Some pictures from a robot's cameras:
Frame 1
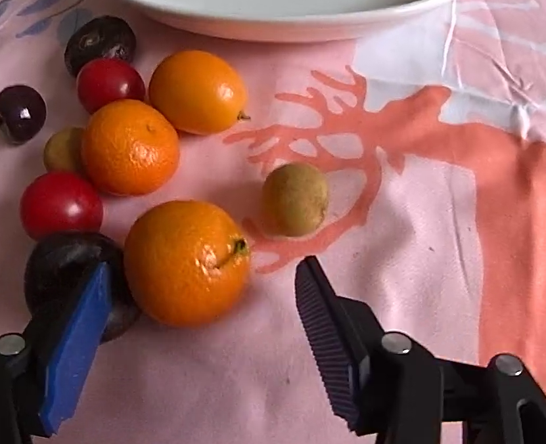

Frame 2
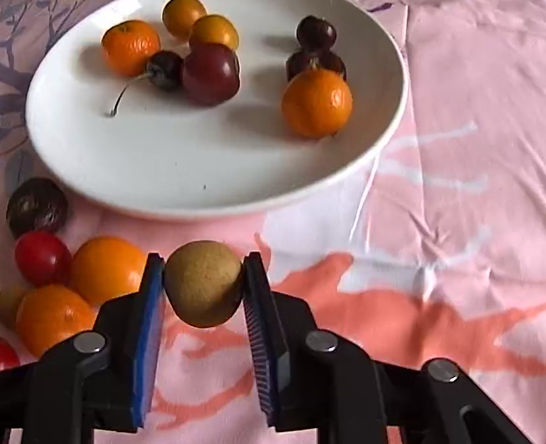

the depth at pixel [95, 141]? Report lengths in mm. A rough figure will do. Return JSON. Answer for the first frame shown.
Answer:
{"result_mm": 134}
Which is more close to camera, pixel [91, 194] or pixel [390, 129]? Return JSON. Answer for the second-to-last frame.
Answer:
{"result": "pixel [91, 194]"}
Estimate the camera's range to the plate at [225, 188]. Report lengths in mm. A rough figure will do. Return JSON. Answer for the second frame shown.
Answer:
{"result_mm": 220}
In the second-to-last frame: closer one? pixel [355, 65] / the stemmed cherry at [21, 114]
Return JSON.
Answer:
{"result": "stemmed cherry at [21, 114]"}
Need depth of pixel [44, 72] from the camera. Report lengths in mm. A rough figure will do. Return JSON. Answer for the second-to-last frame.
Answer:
{"result_mm": 190}
